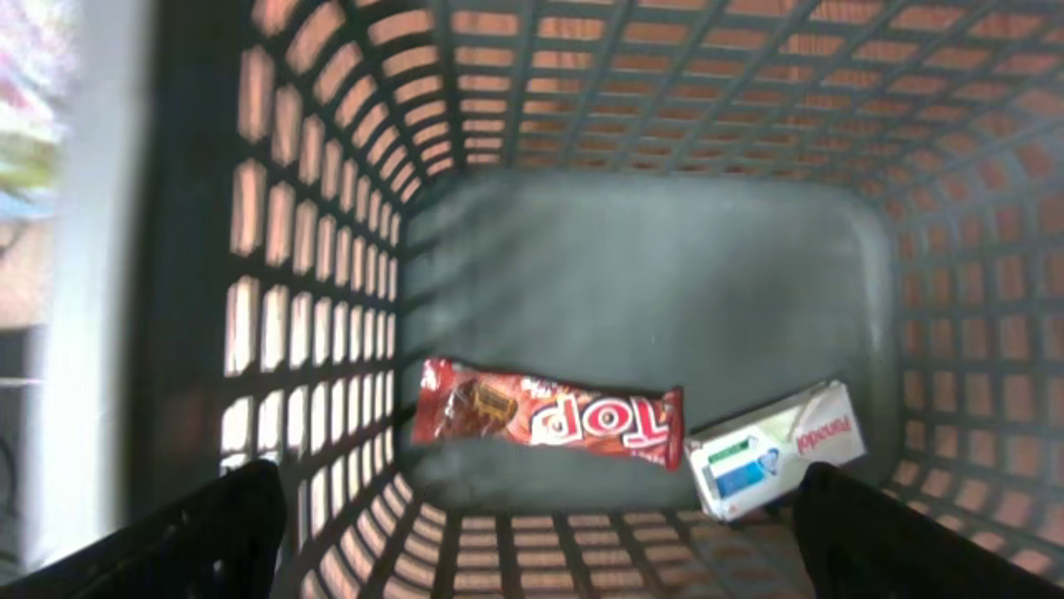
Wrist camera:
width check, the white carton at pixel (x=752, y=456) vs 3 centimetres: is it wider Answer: yes
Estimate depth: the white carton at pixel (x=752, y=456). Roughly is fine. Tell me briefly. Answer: Roughly 34 centimetres.
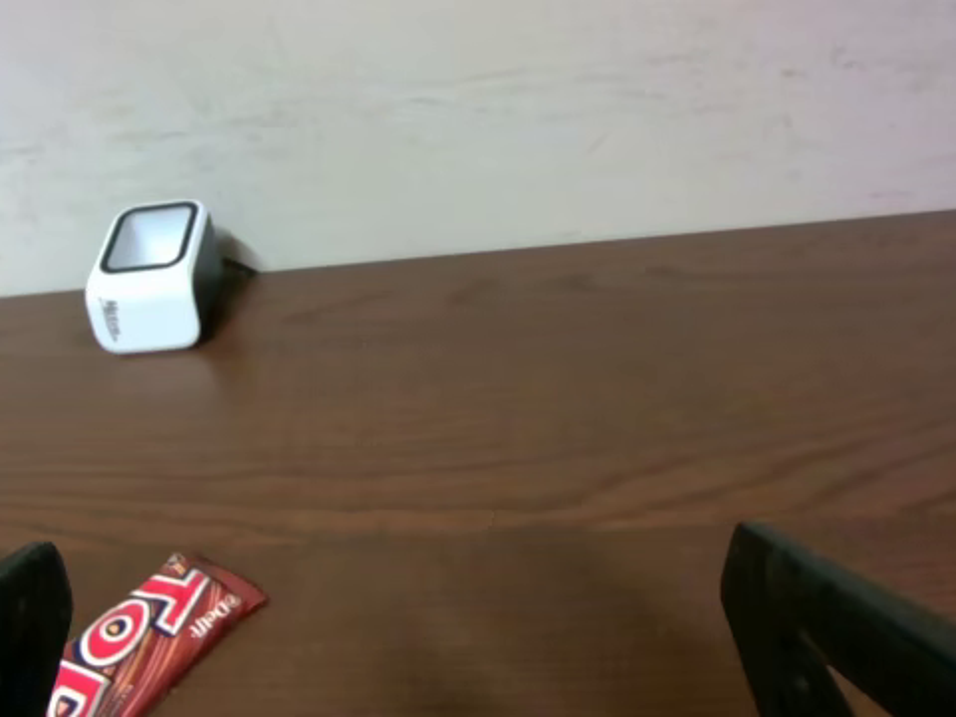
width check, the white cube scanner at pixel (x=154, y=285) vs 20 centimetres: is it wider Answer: no
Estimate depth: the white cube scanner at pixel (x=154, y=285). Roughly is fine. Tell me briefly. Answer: Roughly 47 centimetres.
